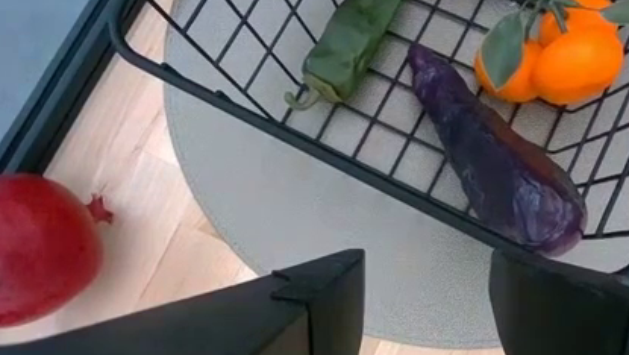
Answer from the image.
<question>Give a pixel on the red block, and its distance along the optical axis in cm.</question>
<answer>Red block not found.</answer>
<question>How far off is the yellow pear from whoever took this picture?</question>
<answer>Yellow pear not visible.</answer>
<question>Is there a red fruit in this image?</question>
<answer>Yes.</answer>
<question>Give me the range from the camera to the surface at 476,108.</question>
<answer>Roughly 26.4 cm.</answer>
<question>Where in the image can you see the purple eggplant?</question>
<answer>494,163</answer>
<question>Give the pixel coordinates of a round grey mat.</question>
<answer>397,270</answer>
